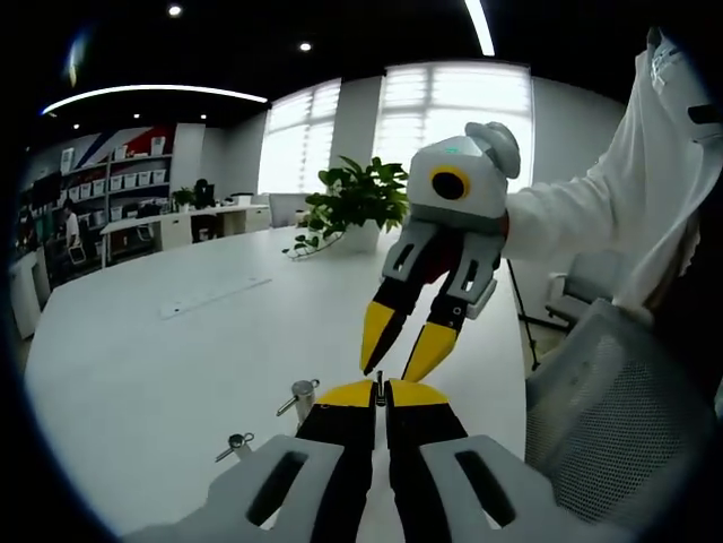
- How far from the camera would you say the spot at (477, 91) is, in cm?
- Maybe 177.3 cm.
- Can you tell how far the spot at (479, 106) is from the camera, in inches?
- 71.9 in or so.
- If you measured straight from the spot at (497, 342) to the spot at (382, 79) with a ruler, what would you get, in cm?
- Best guess: 309.5 cm.
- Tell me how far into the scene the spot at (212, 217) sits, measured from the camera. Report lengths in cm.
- Roughly 314.8 cm from the viewpoint.
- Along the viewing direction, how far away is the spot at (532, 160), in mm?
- I'd say 1697 mm.
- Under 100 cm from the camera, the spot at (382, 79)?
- No
